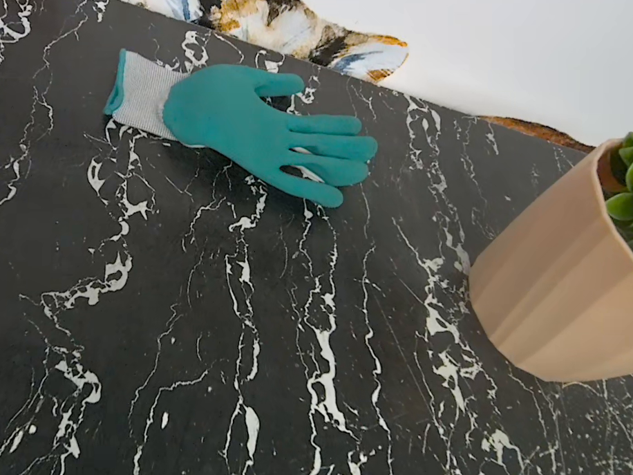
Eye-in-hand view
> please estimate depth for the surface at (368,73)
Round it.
0.54 m
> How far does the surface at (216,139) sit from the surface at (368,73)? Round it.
0.25 m
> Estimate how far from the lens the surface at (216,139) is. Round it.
0.35 m
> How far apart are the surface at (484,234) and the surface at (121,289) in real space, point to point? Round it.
0.33 m
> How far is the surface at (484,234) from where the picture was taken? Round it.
0.47 m
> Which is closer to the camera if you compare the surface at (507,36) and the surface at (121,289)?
the surface at (121,289)
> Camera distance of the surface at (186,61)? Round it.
0.41 m
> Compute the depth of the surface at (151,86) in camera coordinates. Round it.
0.37 m
